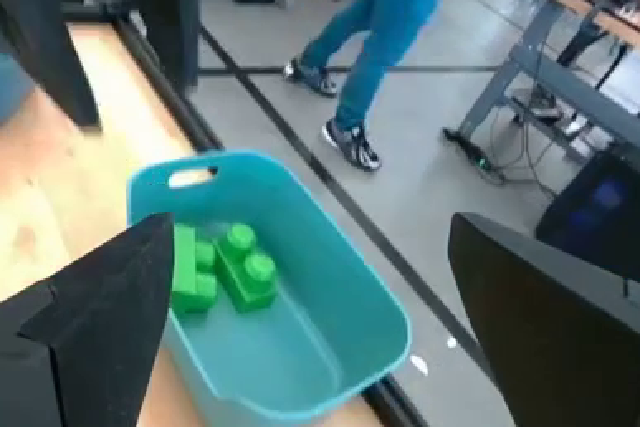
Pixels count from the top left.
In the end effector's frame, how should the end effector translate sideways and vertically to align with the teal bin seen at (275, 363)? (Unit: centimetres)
The gripper should go 0.1 cm left and 23.1 cm down.
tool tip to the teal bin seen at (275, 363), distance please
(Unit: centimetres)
That's about 31.2 cm.
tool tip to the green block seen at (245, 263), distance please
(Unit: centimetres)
That's about 30.8 cm.
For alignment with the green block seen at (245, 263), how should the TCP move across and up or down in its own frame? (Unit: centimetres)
Go 2.3 cm left and 17.5 cm down.
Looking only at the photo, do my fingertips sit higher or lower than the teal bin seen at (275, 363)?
The fingertips are higher in the photo.
